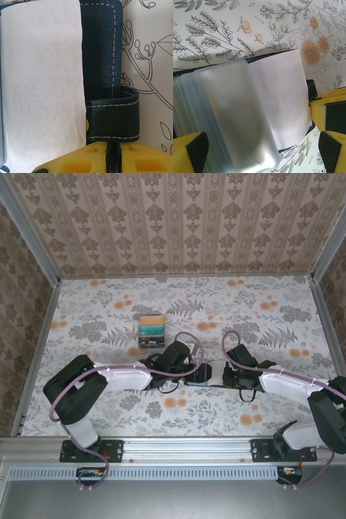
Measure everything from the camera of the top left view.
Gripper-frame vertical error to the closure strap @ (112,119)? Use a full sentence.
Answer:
Seen from the wrist camera, the closure strap @ (112,119) sits off the gripper axis vertically, at 0.022 m up.
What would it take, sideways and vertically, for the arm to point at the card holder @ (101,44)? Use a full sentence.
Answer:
Aligning the claw with the card holder @ (101,44) in the gripper's own frame takes 0.006 m to the left and 0.051 m up.
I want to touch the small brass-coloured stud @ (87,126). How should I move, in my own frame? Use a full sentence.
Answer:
Getting the fingertips onto the small brass-coloured stud @ (87,126) requires moving 0.012 m to the left, 0.018 m up and 0.004 m back.
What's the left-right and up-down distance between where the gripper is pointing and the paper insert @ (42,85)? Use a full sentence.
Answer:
Lining the jaws up with the paper insert @ (42,85) requires a translation of 0.035 m to the left and 0.033 m up.
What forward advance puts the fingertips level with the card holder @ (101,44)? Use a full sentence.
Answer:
Moving straight along its axis, the tool tip reaches the level of the card holder @ (101,44) after 0.015 m.
